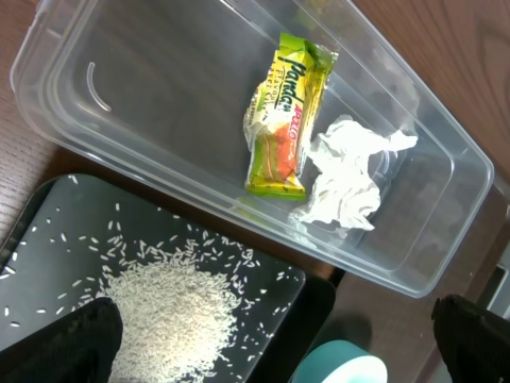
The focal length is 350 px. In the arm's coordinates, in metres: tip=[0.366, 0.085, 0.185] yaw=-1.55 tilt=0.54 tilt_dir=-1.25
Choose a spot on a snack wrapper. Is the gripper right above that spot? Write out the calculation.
Snack wrapper: pixel (283, 111)
Spot straight below the gripper: (147, 171)
Gap right in the image ≈ 0.092 m
Gap up in the image ≈ 0.042 m
Image right, in the arm's axes = (cos(yaw), sin(yaw)) = (cos(-1.55), sin(-1.55)) = (0.021, -1.000)
Image up, in the arm's axes = (-sin(yaw), cos(yaw)) = (1.000, 0.021)
Move = gap right × image right + gap up × image up = 0.092 × (0.021, -1.000) + 0.042 × (1.000, 0.021) = (0.044, -0.091) m
Target = tip + move = (0.366, 0.085) + (0.044, -0.091) = (0.410, -0.006) m
Length of the move = √(0.044² + (-0.091)²) = 0.101 m
Lined up (within 0.02 m)? 0.101 ≥ 0.02, so no
